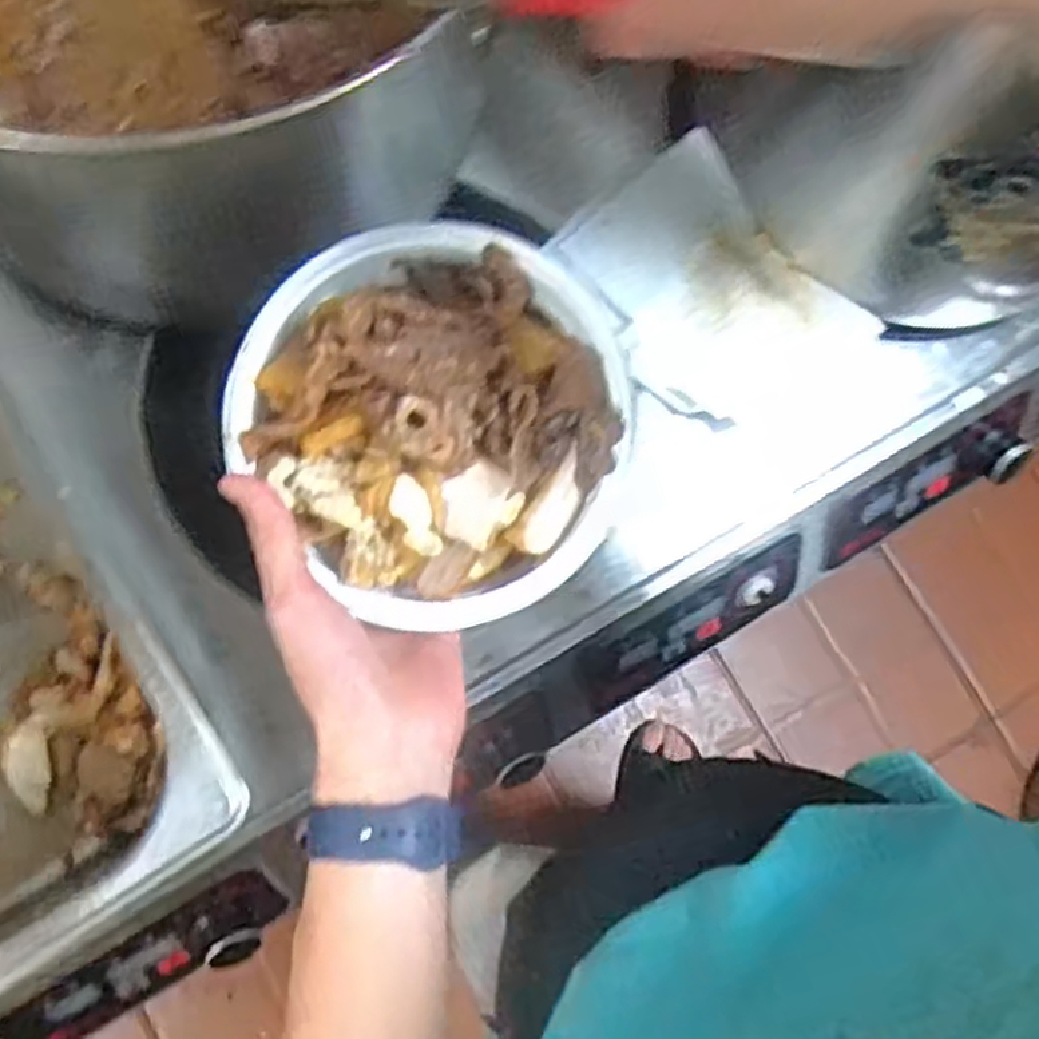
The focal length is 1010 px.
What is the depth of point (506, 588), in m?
0.401
